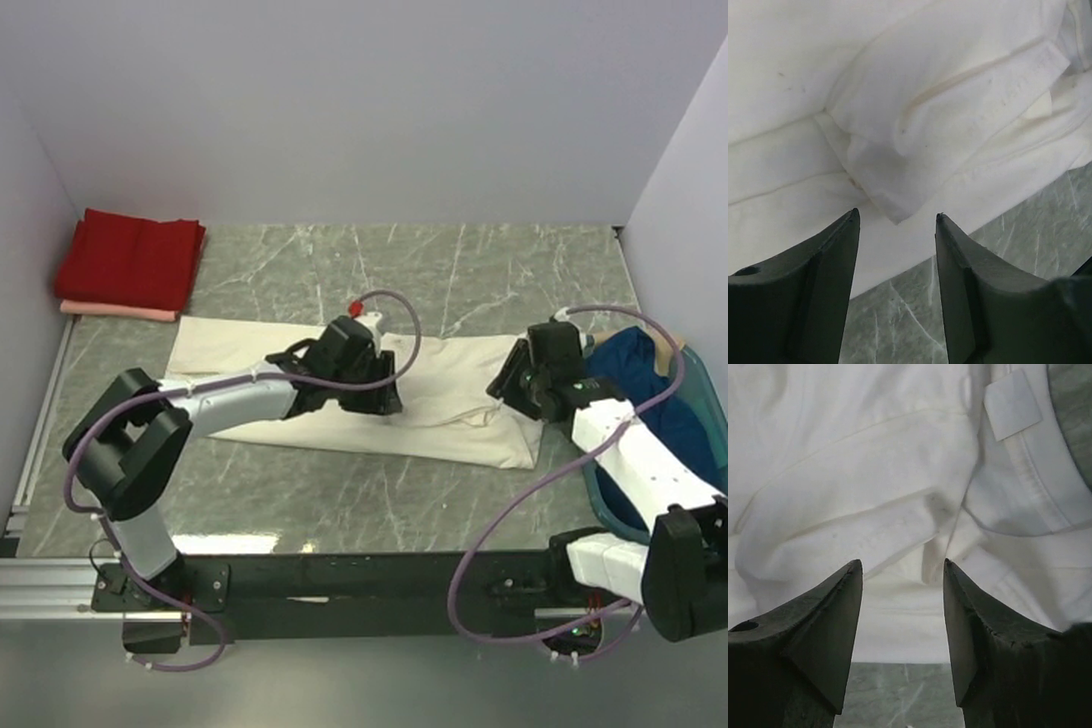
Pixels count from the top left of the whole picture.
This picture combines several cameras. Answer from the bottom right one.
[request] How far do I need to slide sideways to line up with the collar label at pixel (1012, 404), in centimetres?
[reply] 6.1 cm right
